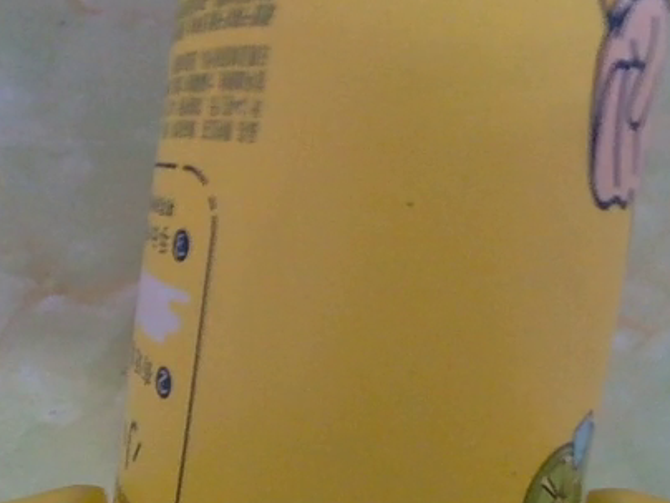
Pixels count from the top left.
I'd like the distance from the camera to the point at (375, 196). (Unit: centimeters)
6.5

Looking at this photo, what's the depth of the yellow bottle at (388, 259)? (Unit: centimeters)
6.6

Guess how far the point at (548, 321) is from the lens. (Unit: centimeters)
7.1

